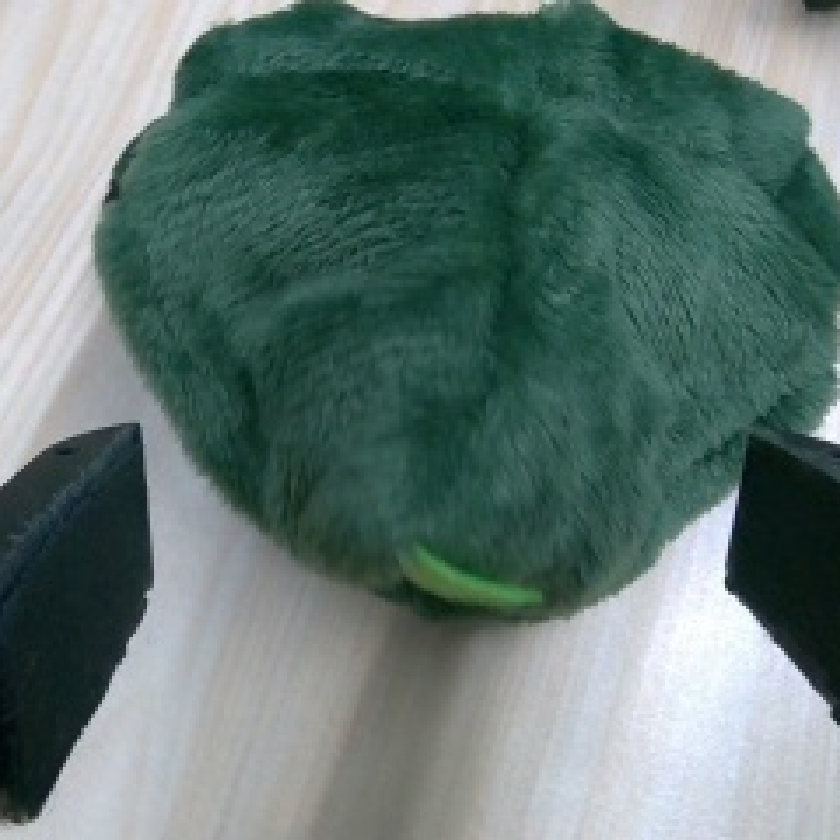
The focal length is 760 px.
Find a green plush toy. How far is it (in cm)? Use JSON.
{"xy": [474, 229], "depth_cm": 12.5}
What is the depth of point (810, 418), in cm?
15.1
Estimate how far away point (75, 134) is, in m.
0.228
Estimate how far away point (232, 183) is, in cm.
13.7
